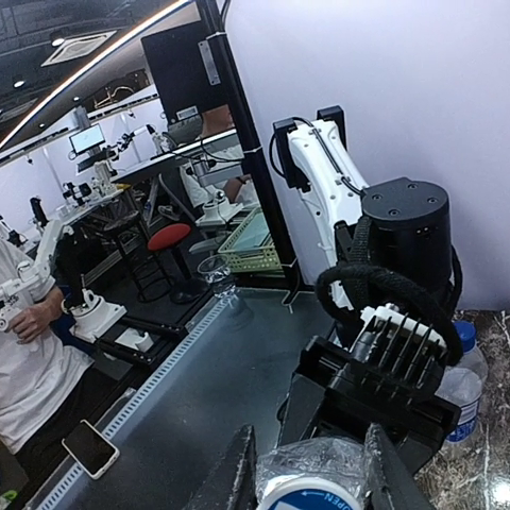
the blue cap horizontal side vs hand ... right
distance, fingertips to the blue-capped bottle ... 31.1 cm
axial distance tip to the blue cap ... 19.5 cm
